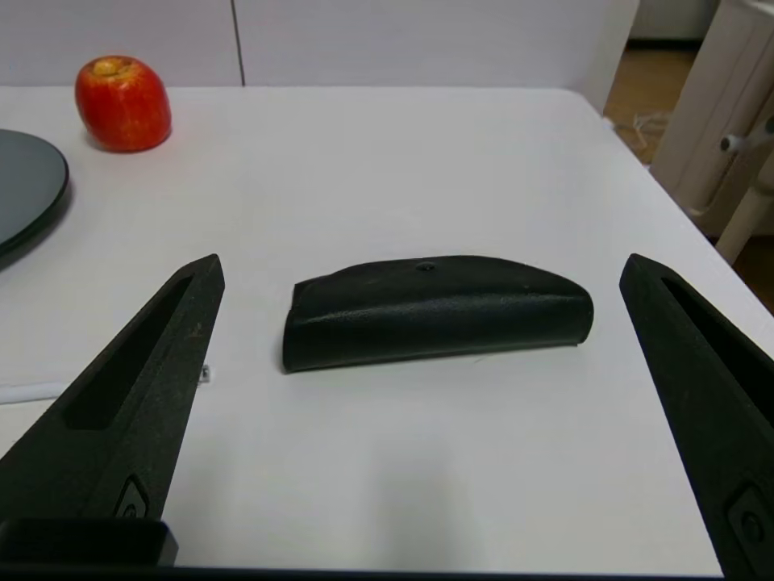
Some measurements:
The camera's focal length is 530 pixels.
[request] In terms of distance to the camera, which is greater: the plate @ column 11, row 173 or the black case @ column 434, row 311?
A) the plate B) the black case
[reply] A
